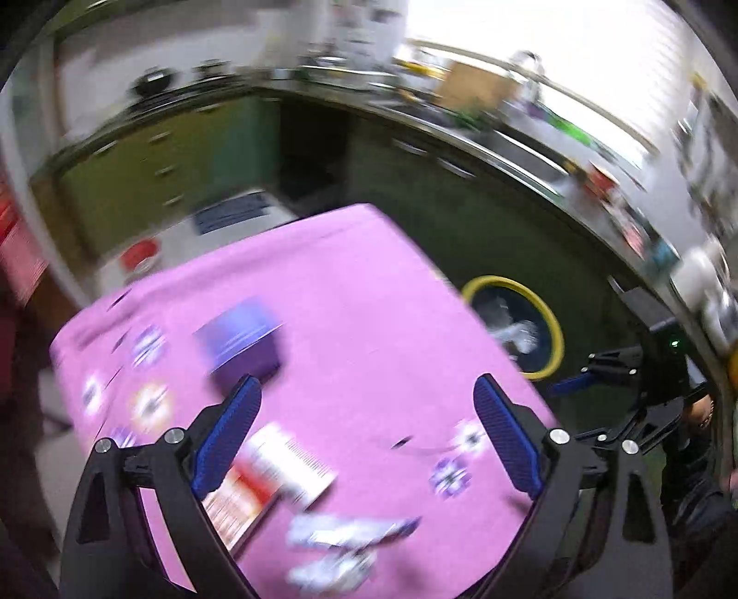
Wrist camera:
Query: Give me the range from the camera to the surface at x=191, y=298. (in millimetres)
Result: About 355 millimetres
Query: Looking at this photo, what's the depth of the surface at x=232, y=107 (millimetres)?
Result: About 1250 millimetres
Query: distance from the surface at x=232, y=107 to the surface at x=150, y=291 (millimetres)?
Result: About 1534 millimetres
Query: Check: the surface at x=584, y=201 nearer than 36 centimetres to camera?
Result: No
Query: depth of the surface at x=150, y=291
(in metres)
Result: About 0.332 metres
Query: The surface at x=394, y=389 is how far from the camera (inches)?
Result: About 12.7 inches
